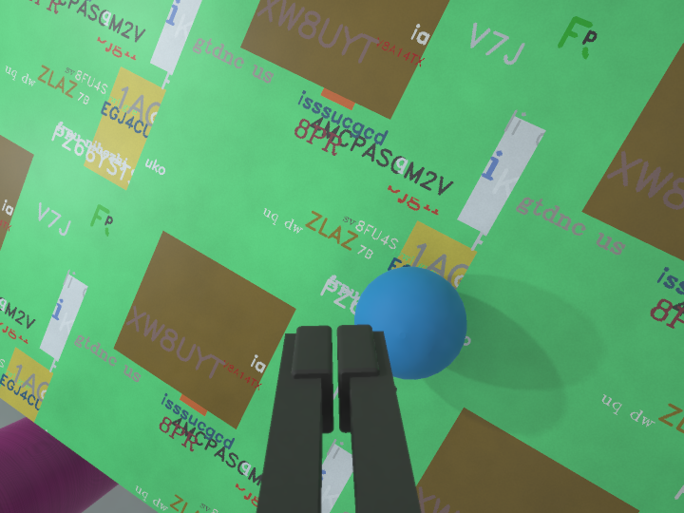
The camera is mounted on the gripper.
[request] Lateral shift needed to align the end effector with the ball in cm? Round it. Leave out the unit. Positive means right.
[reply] 3
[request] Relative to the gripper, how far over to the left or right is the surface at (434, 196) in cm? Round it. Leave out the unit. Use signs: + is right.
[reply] 5
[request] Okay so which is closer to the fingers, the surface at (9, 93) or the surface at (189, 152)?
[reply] surface at (189, 152)
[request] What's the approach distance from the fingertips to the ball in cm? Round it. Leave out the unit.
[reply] 8
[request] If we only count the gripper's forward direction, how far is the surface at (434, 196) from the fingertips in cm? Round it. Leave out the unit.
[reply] 14
